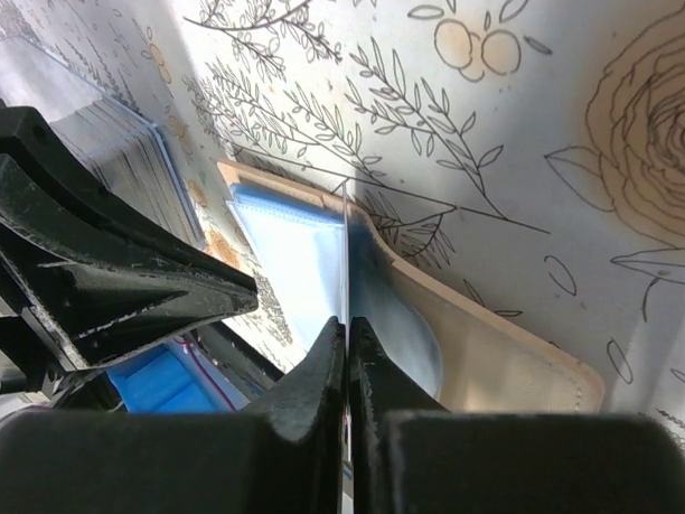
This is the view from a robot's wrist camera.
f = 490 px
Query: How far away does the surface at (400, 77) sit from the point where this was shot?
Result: It's about 11.0 centimetres away.
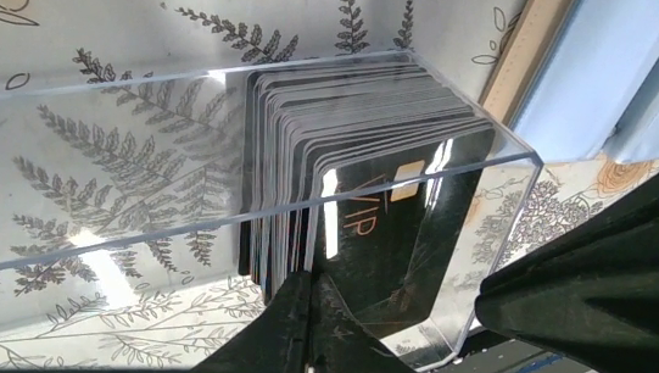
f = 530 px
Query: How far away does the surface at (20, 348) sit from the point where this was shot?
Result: It's about 18.8 centimetres away.
